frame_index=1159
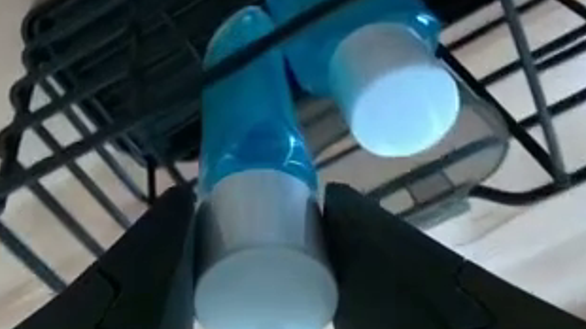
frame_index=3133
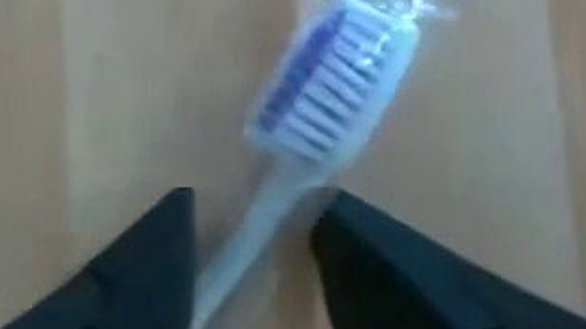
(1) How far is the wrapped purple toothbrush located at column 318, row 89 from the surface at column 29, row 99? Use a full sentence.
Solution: Between the wrapped purple toothbrush located at column 318, row 89 and the surface at column 29, row 99, the distance is 5 cm.
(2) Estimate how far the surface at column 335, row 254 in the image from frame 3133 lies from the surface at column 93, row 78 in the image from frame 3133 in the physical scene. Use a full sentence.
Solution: A string stretched from the surface at column 93, row 78 in the image from frame 3133 to the surface at column 335, row 254 in the image from frame 3133 would measure 5 cm.
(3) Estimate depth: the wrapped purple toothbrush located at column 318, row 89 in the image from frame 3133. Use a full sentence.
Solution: From the lens, the wrapped purple toothbrush located at column 318, row 89 in the image from frame 3133 is about 10 cm away.
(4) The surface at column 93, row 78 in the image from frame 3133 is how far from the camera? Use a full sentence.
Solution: The surface at column 93, row 78 in the image from frame 3133 has a depth from the camera of 10 cm.
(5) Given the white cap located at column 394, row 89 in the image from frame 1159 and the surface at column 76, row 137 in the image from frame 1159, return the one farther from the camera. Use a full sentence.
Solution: In terms of distance to the camera, between the white cap located at column 394, row 89 in the image from frame 1159 and the surface at column 76, row 137 in the image from frame 1159 the larger belongs to the surface at column 76, row 137 in the image from frame 1159.
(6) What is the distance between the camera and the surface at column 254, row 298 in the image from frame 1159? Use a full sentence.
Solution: The camera's distance to the surface at column 254, row 298 in the image from frame 1159 comes out to 9 cm.
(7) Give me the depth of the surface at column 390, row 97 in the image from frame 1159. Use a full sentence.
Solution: In camera coordinates, the surface at column 390, row 97 in the image from frame 1159 has a depth of 10 cm.
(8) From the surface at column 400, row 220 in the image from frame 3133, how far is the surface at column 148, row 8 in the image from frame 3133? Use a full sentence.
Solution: The distance from the surface at column 400, row 220 in the image from frame 3133 to the surface at column 148, row 8 in the image from frame 3133 is 5 cm.
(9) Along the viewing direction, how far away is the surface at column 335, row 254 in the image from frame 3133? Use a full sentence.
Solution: The camera sees the surface at column 335, row 254 in the image from frame 3133 at a depth of 10 cm.
